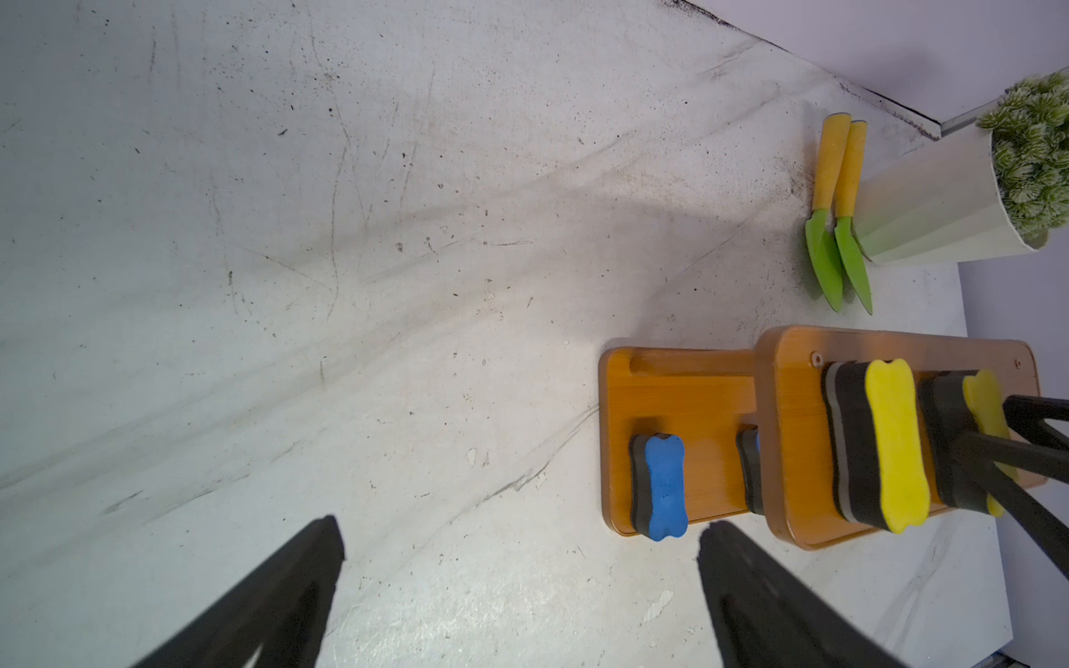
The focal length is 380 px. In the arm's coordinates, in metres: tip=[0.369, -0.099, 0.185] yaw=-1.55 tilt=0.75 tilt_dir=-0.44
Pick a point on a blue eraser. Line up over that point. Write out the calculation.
Blue eraser: pixel (658, 497)
Spot straight below the gripper: (429, 458)
Error right in the image ≈ 0.162 m
Error up in the image ≈ -0.031 m
Image right, in the arm's axes = (cos(yaw), sin(yaw)) = (cos(-1.55), sin(-1.55)) = (0.021, -1.000)
Image up, in the arm's axes = (-sin(yaw), cos(yaw)) = (1.000, 0.021)
Move = error right * image right + error up * image up = 0.162 * (0.021, -1.000) + (-0.031) * (1.000, 0.021) = (-0.028, -0.163) m
Target = tip + move = (0.369, -0.099) + (-0.028, -0.163) = (0.341, -0.262) m
Length of the move = sqrt((-0.028)^2 + (-0.163)^2) = 0.165 m
Already lined up (within 0.02 m)? 0.165 >= 0.02, so no
